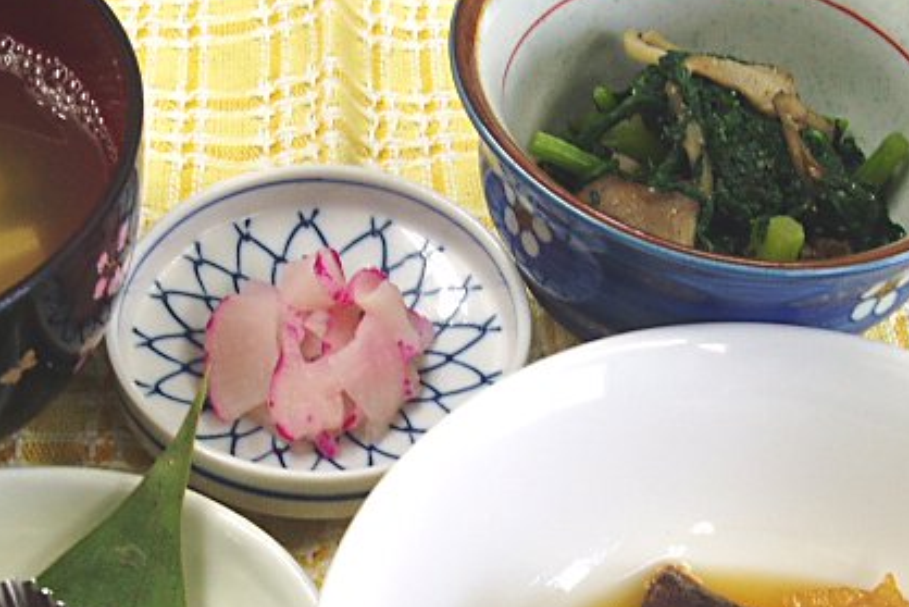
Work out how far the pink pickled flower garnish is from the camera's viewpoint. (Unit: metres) 0.445 meters
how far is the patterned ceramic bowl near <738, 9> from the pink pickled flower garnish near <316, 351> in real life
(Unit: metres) 0.120 meters
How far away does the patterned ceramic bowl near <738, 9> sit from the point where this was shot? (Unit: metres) 0.456 meters
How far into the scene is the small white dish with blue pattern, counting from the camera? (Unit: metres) 0.479 meters
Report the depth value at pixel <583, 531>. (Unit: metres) 0.419 meters
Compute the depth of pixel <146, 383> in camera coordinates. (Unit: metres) 0.447 meters
